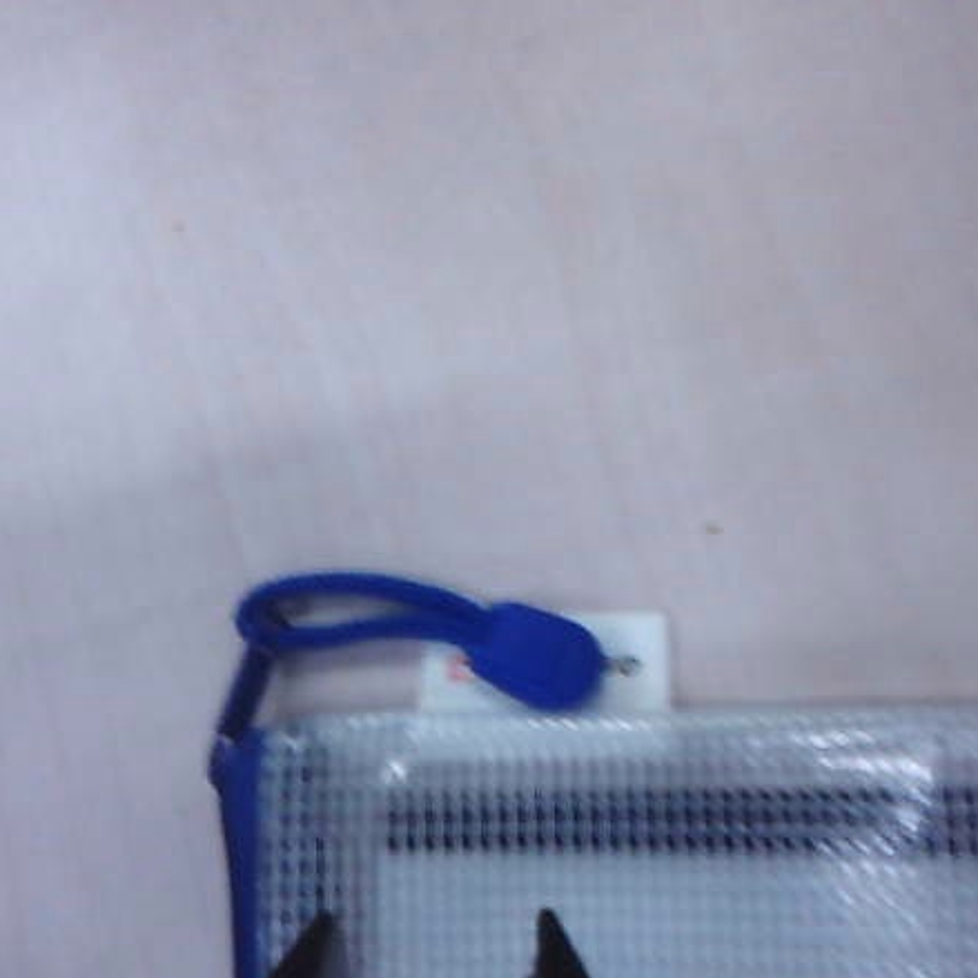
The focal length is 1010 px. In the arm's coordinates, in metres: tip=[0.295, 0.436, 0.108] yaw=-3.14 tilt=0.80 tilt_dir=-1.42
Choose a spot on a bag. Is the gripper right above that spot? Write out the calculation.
Bag: pixel (774, 894)
Going straight down, the gripper lands at: (550, 870)
Gap right in the picture ≈ 0.034 m
Gap up in the picture ≈ -0.002 m
Picture right, in the arm's axes = (cos(yaw), sin(yaw)) = (cos(-3.14), sin(-3.14)) = (-1.000, -0.002)
Picture up, in the arm's axes = (-sin(yaw), cos(yaw)) = (0.002, -1.000)
Move = gap right × picture right + gap up × picture up = 0.034 × (-1.000, -0.002) + (-0.002) × (0.002, -1.000) = (-0.034, 0.002) m
New position = tip + move = (0.295, 0.436) + (-0.034, 0.002) = (0.261, 0.438) m
Length of the move = √((-0.034)² + 0.002²) = 0.034 m
Lined up (within 0.02 m)? 0.034 ≥ 0.02, so no
